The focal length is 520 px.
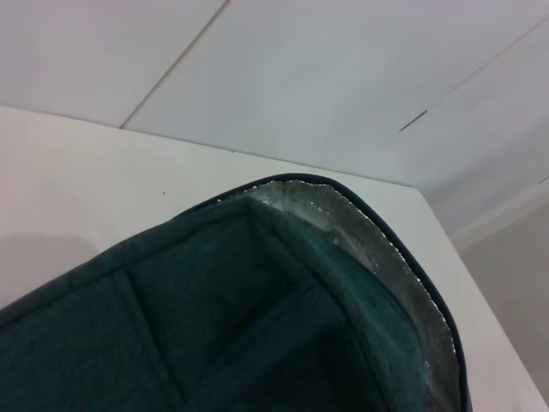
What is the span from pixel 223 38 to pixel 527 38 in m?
0.38

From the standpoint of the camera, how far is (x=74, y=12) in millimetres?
349

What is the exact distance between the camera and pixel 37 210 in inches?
14.28

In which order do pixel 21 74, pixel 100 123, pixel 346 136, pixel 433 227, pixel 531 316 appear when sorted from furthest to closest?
pixel 531 316 > pixel 433 227 > pixel 346 136 > pixel 100 123 > pixel 21 74

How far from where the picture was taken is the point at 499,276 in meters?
1.48

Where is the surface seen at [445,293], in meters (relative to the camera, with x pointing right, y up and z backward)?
(0.264, -0.127, -0.788)

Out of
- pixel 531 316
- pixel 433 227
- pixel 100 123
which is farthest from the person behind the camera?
pixel 531 316

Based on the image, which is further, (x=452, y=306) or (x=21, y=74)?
(x=452, y=306)

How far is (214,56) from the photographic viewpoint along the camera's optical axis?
0.44 m

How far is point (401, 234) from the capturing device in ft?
2.60

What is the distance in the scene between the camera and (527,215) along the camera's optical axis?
4.694ft

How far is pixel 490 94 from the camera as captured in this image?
2.309 ft

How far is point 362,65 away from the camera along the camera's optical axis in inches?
20.86

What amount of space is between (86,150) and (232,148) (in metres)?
0.19

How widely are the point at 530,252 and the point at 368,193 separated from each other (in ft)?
2.84

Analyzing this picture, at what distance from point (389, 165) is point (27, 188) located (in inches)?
22.03

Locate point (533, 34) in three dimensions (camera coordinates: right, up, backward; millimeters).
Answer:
(301, 199, -602)

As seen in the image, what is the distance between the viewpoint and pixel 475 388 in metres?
0.68

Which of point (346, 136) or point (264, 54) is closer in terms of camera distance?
point (264, 54)

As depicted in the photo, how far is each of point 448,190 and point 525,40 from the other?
44.9 cm

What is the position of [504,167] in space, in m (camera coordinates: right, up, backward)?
(0.455, 0.079, -1.021)

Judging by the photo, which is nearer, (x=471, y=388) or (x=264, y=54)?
(x=264, y=54)

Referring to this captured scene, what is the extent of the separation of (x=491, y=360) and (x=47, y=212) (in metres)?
0.66
